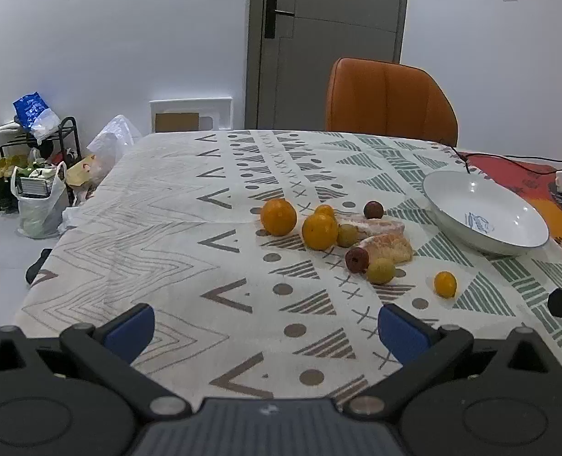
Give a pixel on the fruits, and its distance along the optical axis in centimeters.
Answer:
[320,232], 34.7 centimeters

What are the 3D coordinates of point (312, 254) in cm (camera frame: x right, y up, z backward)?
(3.3, -2.8, -35.6)

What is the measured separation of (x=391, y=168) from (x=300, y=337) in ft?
1.301

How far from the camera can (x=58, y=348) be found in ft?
0.252

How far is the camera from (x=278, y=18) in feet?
5.045

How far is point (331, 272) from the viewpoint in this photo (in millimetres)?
333

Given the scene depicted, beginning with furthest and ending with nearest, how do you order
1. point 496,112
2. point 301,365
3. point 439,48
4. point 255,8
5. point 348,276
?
point 255,8
point 439,48
point 496,112
point 348,276
point 301,365

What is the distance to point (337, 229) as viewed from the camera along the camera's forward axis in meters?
0.357

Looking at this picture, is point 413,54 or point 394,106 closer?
point 394,106

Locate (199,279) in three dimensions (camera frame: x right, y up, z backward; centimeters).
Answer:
(-7.5, -4.7, -30.5)

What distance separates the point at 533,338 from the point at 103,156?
5.992ft

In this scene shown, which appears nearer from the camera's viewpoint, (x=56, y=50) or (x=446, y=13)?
(x=446, y=13)

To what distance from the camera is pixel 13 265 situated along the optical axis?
125.2cm

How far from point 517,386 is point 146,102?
1927 mm

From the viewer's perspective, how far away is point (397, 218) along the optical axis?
427 millimetres

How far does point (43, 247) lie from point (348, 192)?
1589 millimetres

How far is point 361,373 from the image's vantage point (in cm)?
23.4

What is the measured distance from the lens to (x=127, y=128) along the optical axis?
1550mm

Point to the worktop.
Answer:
(180, 213)
